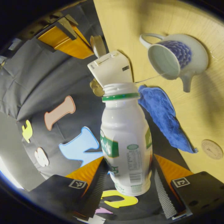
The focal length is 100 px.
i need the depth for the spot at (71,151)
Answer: 56.2 cm.
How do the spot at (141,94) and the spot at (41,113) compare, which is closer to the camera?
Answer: The spot at (141,94).
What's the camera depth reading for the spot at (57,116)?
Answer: 60.3 cm.
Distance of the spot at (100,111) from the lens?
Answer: 54.3 cm.
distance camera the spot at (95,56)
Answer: 47.4 cm.
